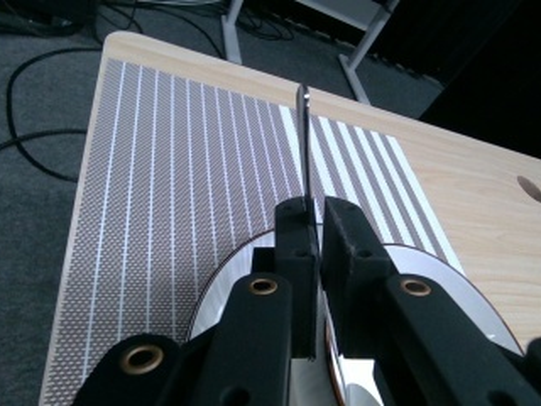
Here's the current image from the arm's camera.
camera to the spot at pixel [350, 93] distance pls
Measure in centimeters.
201.9 centimeters.
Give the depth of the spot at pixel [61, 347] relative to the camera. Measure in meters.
0.164 meters.
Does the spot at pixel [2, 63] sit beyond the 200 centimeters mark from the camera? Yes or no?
No.
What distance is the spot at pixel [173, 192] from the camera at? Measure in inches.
9.5 inches.
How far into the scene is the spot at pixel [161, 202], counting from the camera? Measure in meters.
0.233 meters.
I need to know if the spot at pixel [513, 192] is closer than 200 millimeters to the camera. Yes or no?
No.
